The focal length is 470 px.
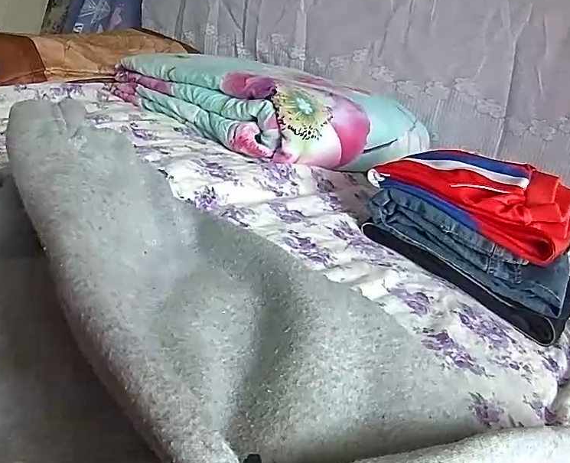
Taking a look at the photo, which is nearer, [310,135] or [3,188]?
[3,188]

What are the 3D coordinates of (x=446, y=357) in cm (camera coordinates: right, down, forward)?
(11.9, 8.5, 32.0)

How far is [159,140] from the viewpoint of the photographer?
0.578m

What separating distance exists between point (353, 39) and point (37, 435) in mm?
980

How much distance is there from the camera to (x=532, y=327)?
446 mm

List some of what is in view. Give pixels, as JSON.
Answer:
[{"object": "grey pants", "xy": [183, 320]}]

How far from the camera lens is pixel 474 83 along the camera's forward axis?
2.708 ft

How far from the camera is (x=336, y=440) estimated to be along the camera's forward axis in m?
0.159

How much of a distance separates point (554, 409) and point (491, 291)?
0.169 metres

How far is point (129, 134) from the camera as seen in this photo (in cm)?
57.4

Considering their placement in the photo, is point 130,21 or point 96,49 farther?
point 130,21

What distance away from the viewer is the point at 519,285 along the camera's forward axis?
18.14 inches

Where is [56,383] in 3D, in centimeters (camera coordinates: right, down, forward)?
(-8.9, 5.6, 16.1)

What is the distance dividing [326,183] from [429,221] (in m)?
0.186

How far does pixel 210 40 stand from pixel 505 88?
2.354ft

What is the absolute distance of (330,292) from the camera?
228mm

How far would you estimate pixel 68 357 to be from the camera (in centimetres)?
17.5

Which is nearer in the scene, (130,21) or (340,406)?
(340,406)
